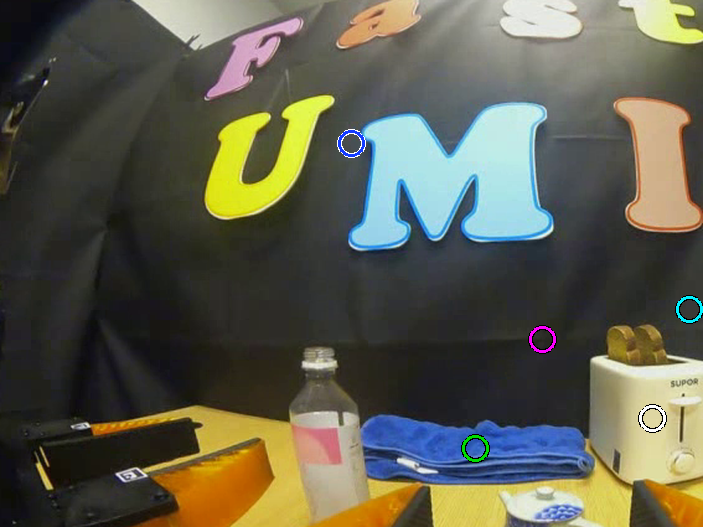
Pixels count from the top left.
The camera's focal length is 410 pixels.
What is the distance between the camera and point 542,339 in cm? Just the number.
55.4
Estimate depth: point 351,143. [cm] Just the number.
76.9
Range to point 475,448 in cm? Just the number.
44.4
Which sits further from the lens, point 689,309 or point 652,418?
point 689,309
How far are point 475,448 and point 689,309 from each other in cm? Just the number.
44.8
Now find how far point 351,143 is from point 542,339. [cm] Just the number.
55.1
